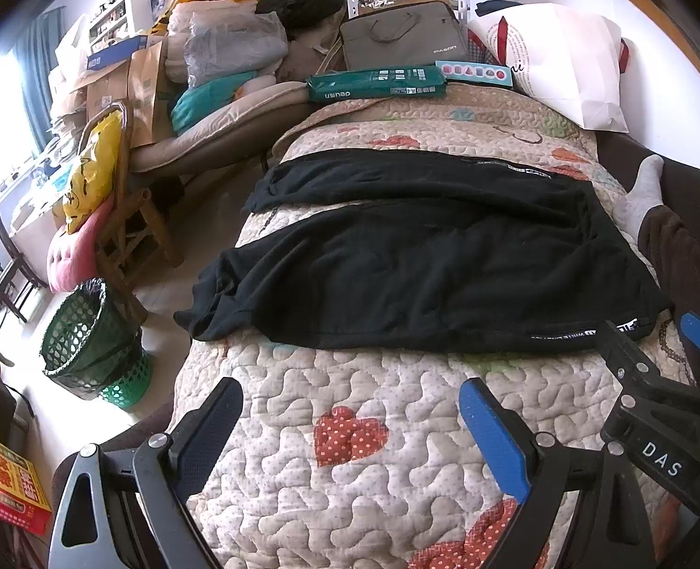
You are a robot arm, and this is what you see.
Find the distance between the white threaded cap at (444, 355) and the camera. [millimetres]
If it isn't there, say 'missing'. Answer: missing
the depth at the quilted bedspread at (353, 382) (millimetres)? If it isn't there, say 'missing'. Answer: 185 mm
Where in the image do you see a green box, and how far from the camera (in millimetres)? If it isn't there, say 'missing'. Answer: (376, 83), 537 mm
